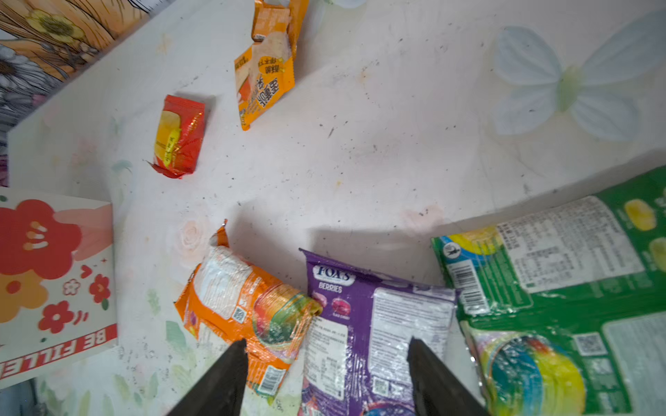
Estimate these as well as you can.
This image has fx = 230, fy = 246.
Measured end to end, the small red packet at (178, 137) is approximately 3.7 inches.
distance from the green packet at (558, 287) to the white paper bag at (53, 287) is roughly 20.2 inches
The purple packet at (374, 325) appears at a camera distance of 7.3 inches.
